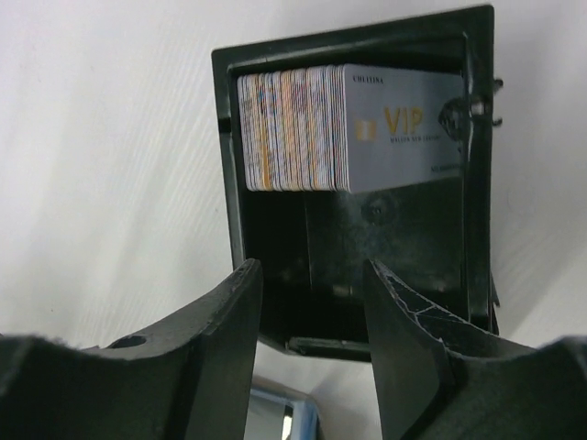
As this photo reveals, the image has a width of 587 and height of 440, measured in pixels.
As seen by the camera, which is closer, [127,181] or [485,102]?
[485,102]

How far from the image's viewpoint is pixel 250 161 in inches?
7.49

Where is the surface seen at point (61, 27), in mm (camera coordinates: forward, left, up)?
(317, 180, 150)

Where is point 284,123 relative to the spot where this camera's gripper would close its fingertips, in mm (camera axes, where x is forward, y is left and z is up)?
(28, 10, 60)

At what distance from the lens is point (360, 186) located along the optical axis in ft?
0.543

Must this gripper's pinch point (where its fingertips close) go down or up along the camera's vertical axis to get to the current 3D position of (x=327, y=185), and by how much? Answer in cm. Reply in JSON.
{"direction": "up", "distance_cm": 3.2}

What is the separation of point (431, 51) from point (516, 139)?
9.0 centimetres

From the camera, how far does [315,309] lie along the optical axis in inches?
10.24

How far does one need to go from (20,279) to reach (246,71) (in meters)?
0.349

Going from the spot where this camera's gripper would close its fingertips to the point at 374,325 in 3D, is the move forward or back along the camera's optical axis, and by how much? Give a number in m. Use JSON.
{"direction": "back", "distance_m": 0.035}

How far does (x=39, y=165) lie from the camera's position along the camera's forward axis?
0.357 meters

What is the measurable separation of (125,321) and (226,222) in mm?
145

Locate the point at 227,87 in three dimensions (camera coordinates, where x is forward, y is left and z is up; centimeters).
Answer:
(18.5, 3.0, 6.1)

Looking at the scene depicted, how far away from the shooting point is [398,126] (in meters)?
0.173

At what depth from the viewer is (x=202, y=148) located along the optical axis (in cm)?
28.9

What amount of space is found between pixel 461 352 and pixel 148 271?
30.8 cm

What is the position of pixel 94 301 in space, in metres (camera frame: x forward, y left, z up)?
(0.365, 0.178, -0.073)

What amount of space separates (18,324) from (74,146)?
21.0cm

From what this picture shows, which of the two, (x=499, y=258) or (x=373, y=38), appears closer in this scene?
(x=373, y=38)

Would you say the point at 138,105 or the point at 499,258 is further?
the point at 138,105

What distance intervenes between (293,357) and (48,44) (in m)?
0.314

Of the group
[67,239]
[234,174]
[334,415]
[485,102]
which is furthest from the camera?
[67,239]

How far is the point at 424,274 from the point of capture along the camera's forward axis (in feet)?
0.785

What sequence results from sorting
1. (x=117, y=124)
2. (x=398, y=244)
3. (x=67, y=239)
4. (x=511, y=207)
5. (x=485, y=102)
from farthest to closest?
(x=67, y=239) → (x=117, y=124) → (x=398, y=244) → (x=511, y=207) → (x=485, y=102)

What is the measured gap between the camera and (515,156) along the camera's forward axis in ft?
0.696

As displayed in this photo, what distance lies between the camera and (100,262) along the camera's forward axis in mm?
353

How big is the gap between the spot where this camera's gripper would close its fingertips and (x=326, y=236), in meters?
0.112
